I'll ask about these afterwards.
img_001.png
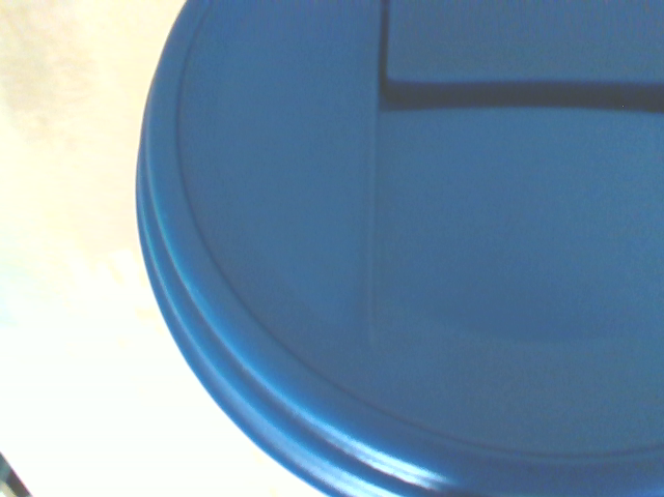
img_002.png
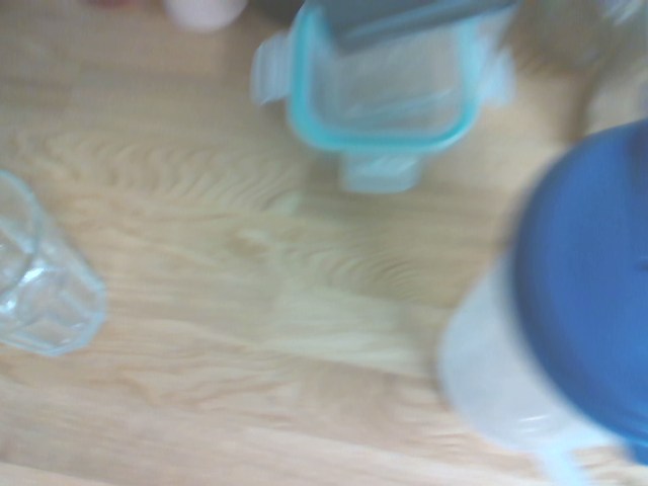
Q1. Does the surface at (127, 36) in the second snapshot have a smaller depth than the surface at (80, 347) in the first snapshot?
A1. No.

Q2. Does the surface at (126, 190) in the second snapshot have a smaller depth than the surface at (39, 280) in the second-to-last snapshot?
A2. No.

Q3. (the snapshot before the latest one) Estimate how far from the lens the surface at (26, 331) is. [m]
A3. 0.371

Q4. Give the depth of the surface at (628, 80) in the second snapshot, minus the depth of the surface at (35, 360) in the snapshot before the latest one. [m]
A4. 0.090

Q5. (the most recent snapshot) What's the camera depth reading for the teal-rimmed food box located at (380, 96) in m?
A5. 0.426

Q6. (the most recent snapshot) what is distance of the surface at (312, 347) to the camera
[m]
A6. 0.428

